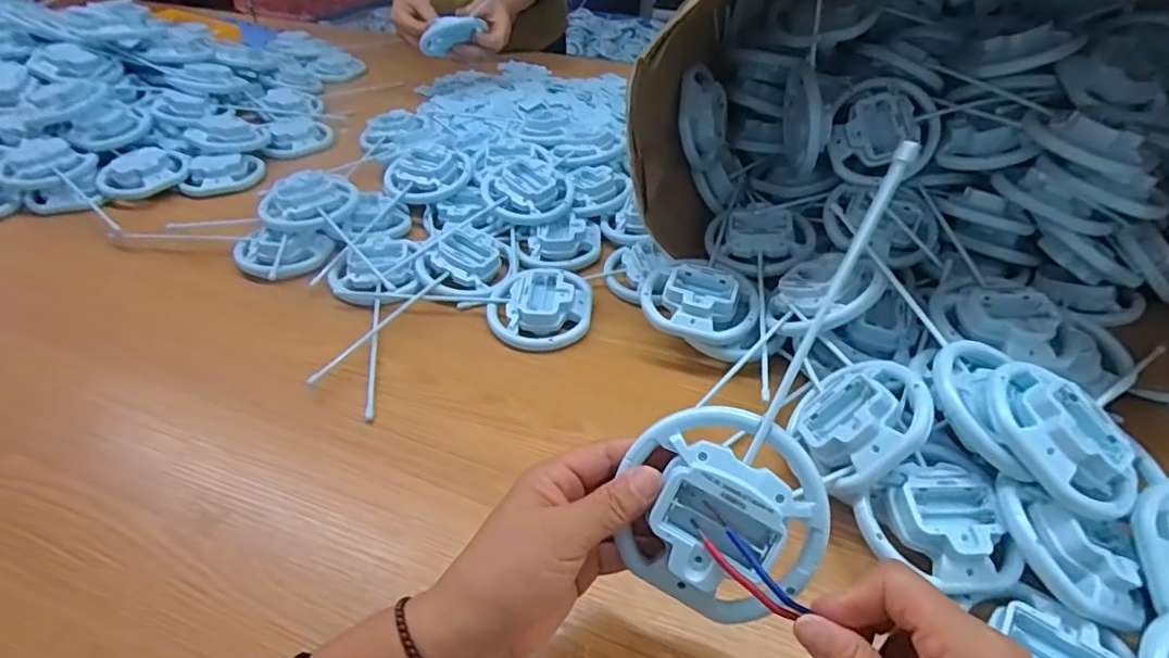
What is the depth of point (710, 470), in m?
0.286
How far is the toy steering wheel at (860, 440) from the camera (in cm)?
42.8
